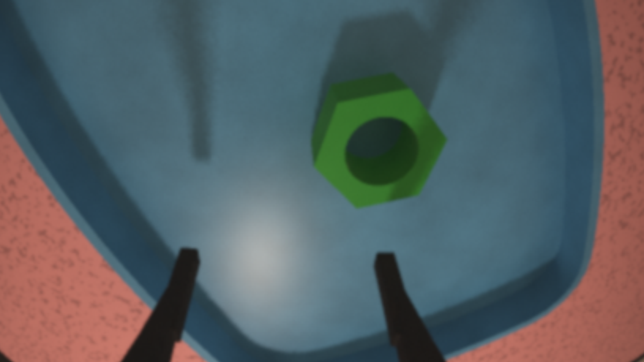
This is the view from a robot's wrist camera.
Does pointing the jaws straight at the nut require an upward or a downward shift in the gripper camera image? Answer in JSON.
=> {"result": "up"}
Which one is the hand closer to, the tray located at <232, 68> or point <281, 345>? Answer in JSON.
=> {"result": "tray"}
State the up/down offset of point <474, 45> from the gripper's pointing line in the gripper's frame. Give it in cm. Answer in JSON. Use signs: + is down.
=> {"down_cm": -6.9}
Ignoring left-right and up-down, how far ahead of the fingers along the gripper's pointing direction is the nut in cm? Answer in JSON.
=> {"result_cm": 1.8}
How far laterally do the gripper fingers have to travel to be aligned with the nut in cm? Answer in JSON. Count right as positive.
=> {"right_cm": 3.5}
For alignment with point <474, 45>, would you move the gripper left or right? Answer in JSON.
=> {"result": "right"}
